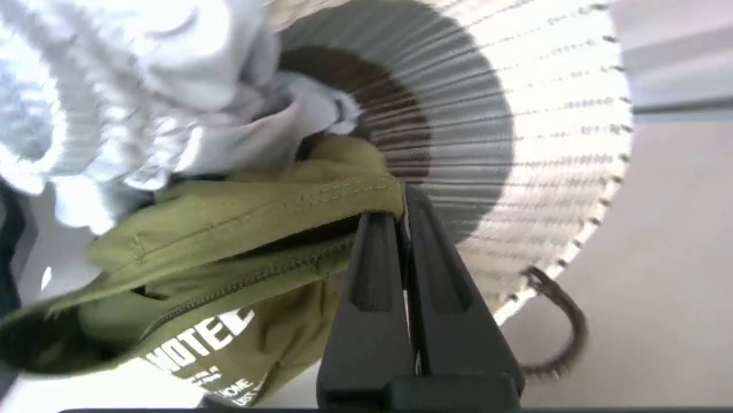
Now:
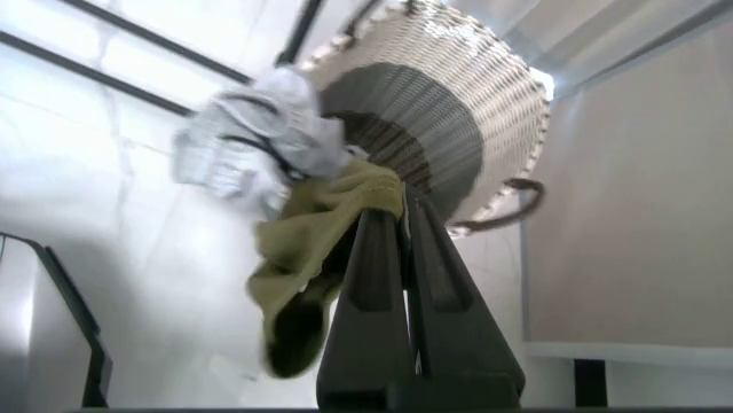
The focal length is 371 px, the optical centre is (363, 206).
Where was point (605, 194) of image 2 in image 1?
[613, 259]
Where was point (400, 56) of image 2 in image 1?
[451, 5]
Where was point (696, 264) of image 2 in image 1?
[679, 388]
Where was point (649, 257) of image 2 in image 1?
[629, 353]
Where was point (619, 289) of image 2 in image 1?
[578, 370]
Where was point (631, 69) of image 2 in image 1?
[716, 122]
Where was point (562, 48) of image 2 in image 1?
[643, 58]
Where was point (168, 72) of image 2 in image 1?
out of view
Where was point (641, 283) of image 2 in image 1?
[606, 377]
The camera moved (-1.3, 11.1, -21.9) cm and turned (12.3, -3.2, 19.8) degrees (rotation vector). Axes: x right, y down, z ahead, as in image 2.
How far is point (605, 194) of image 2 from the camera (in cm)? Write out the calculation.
Same point in image 1: (613, 259)
Lens distortion: small
With the camera's turn undone = (613, 259) rotated by (-12.3, 3.2, -19.8) degrees = (670, 246)
Parallax in x = 670 - 605 = 65 px
Pixels from centre = 670 - 363 = 307 px
Depth = (focal length * move right - pixels from centre * move ahead) / parallax = (371 * (-1.3) - 307 * (-21.9)) / 65 = (-482.3 - (-6723.3)) / 65 = 6241 / 65 = 96.0 cm
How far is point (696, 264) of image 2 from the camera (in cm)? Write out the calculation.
Same point in image 1: (679, 388)
Lens distortion: too large to triangulate
Depth by eye: about 76.9 cm
